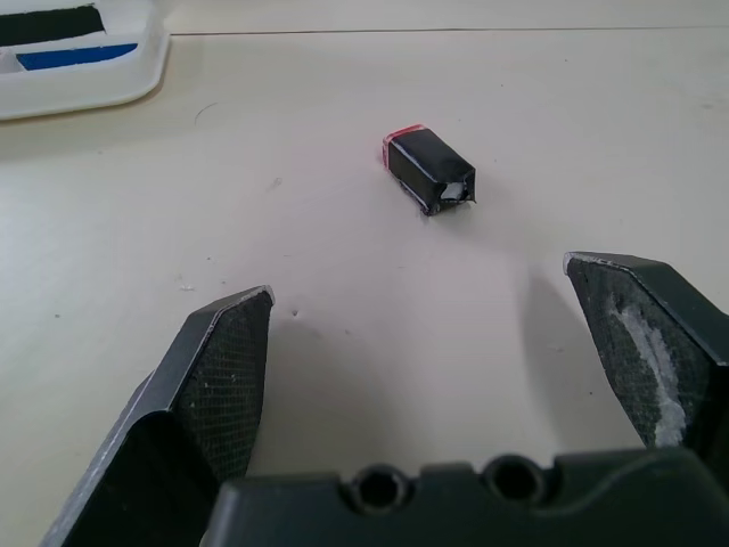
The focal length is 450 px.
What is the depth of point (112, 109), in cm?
18.0
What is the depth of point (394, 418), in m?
0.094
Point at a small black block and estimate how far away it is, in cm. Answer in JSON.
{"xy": [429, 168], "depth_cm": 12.3}
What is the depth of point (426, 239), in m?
0.128
